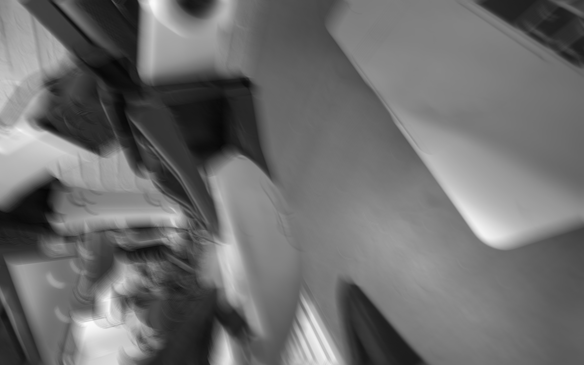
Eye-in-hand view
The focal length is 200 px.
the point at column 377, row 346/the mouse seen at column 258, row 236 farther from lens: The mouse seen at column 258, row 236
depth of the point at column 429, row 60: 186 millimeters
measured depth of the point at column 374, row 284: 231 millimeters
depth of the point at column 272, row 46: 446 millimeters
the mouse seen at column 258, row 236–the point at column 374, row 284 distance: 201 millimeters
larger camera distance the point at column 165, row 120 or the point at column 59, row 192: The point at column 59, row 192
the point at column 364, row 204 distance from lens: 244 millimeters
